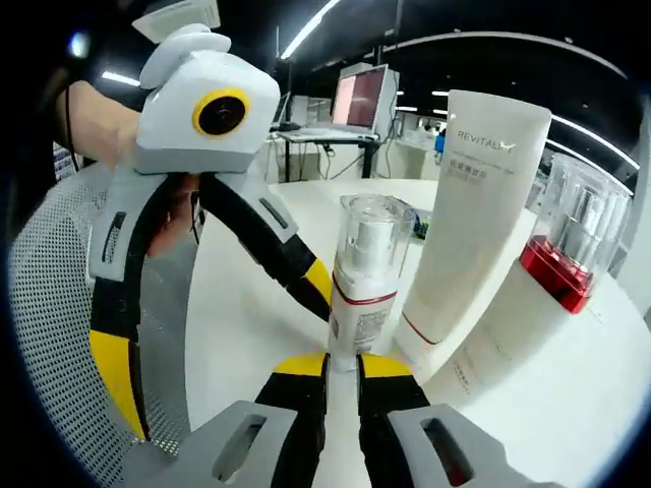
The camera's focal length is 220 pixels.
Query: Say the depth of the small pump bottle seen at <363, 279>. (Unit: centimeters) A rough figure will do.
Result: Approximately 9 centimeters.
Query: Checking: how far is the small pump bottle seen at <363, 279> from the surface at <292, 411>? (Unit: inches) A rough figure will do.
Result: Approximately 2 inches.
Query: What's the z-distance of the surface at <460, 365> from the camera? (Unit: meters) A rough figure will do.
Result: Approximately 0.09 meters.
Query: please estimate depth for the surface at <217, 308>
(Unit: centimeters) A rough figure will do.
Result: Approximately 18 centimeters.
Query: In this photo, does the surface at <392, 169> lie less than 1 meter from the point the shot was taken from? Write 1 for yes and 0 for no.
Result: 0
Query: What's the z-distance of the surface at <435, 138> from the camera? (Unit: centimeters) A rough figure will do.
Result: Approximately 255 centimeters.
